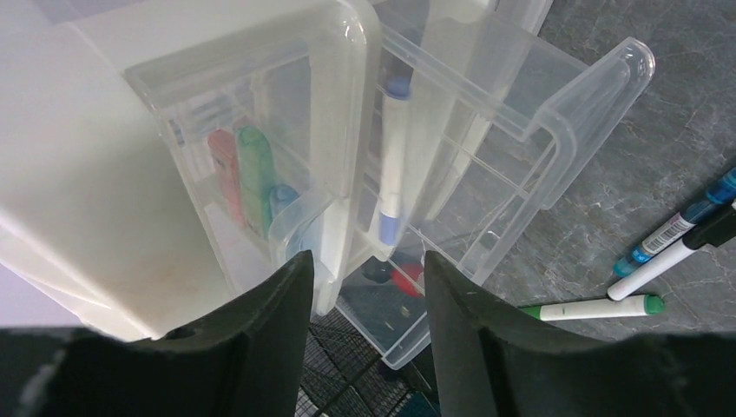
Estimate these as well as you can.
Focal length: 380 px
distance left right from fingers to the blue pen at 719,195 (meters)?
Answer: Best guess: 0.167 meters right.
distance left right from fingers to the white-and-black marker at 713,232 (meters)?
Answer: Best guess: 0.170 meters right.
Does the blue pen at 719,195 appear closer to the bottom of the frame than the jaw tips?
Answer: No.
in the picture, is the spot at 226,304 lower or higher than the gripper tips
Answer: In the picture, the spot at 226,304 appears lower than the gripper tips.
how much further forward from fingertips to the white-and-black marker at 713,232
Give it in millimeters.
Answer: 27 millimeters along the approach axis.
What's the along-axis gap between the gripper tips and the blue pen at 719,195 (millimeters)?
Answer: Around 36 millimeters to go.
